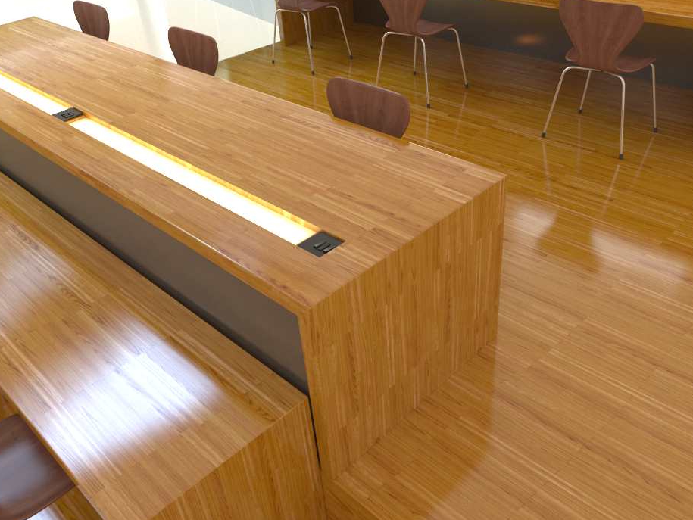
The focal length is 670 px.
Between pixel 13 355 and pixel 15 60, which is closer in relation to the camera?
pixel 13 355

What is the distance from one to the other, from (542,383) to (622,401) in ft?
0.75

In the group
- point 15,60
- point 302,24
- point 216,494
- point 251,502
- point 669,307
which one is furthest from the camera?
point 302,24

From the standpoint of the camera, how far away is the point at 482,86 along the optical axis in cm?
400

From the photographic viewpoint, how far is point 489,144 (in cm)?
338

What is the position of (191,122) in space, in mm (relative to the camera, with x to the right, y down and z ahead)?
(-551, -489, 2370)

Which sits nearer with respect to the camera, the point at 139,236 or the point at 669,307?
the point at 139,236

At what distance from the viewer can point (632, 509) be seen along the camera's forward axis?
1.69m

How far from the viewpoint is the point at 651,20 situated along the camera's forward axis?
2997mm

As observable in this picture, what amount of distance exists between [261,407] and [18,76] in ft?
6.99

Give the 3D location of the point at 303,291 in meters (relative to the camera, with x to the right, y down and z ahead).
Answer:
(-0.10, 0.07, 1.52)

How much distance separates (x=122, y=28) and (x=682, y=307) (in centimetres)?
359

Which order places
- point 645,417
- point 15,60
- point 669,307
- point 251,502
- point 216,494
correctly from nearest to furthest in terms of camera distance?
1. point 216,494
2. point 251,502
3. point 645,417
4. point 669,307
5. point 15,60

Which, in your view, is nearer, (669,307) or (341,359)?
(341,359)

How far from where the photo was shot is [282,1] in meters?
4.32

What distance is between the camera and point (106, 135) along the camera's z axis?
2.39m

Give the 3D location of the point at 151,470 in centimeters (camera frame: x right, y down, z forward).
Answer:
(-44, 48, 153)

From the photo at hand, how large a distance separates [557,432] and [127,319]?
1283 millimetres

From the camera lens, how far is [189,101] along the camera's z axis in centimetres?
253

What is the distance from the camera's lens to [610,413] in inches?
76.2

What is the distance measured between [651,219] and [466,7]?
2.41m

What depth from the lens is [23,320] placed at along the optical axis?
6.63ft

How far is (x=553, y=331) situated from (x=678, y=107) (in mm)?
2001
